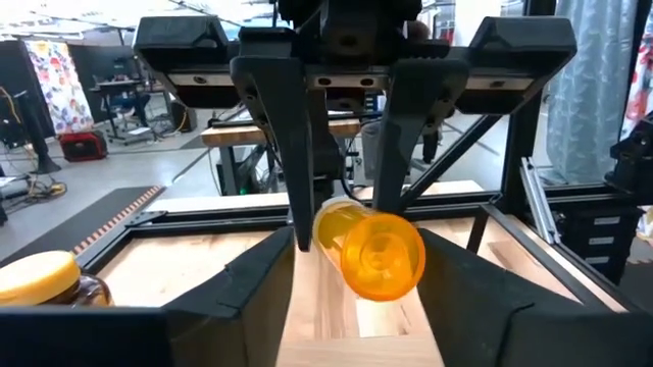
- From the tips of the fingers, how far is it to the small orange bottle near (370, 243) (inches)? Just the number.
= 0.6
